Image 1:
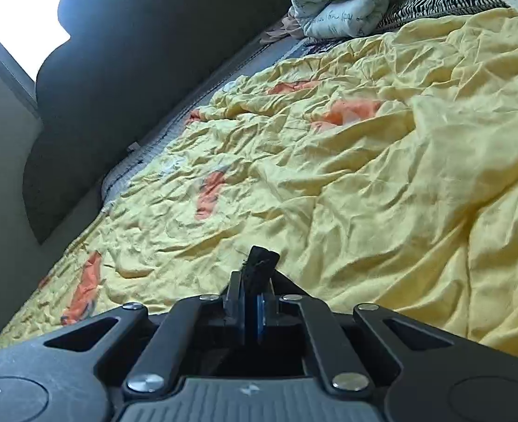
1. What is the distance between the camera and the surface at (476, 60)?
About 0.268m.
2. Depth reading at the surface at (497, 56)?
0.238m, roughly.
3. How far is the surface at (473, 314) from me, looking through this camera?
Roughly 0.130m from the viewpoint.
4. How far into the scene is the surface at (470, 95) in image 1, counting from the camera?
It's 0.248m away.
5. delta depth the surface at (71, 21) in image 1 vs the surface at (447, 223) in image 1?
0.959m.
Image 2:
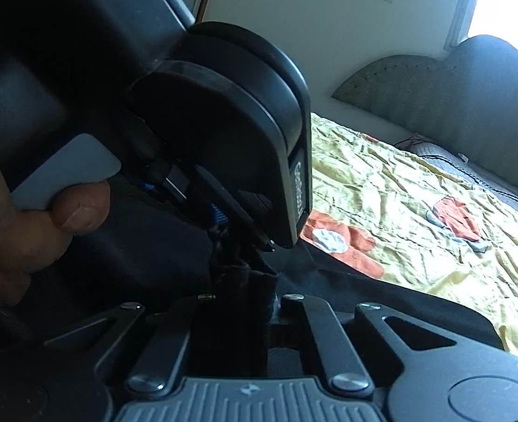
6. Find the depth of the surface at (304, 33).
Somewhere near 1.436m.
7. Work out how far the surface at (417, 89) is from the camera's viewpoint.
Roughly 1.299m from the viewpoint.
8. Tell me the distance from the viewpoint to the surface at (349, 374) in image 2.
The surface at (349, 374) in image 2 sits about 0.061m away.
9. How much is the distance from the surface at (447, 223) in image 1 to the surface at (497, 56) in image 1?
About 0.201m apart.
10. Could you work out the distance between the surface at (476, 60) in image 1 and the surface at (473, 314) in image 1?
Best guess: 0.266m.
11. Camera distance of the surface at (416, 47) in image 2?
It's 1.262m away.
